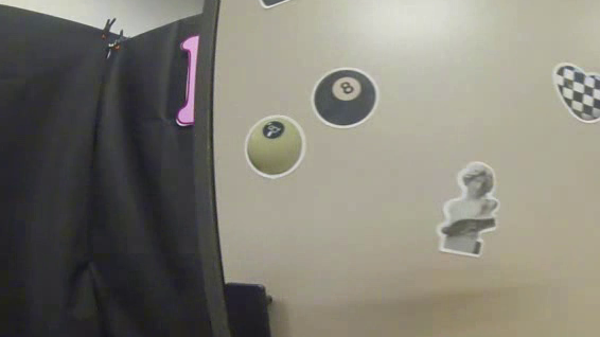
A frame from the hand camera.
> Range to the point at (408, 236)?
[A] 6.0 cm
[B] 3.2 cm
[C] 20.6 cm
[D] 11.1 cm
C
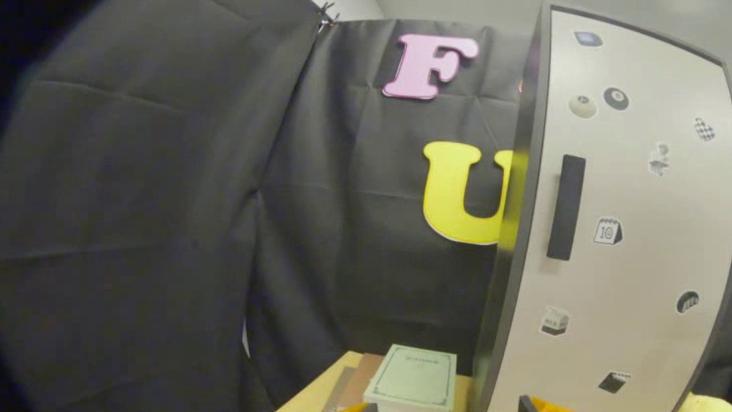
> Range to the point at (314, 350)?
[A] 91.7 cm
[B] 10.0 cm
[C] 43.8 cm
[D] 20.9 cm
A
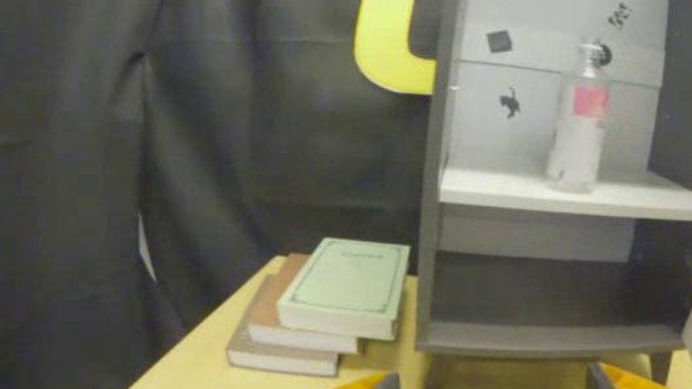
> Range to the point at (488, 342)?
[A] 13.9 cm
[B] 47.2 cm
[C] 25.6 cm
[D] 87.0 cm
B
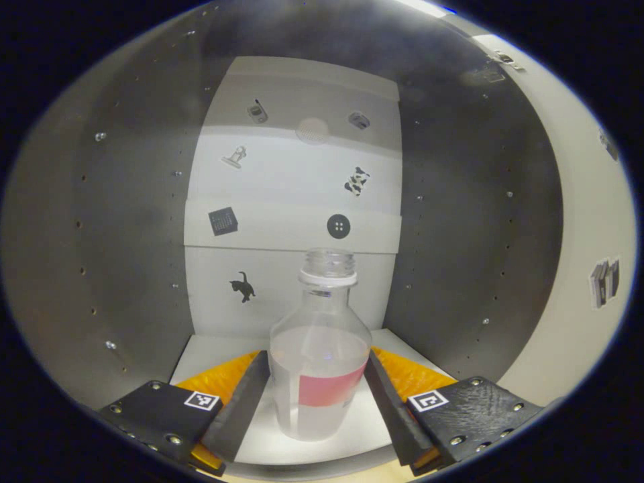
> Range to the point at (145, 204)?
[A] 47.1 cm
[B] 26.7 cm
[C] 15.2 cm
C
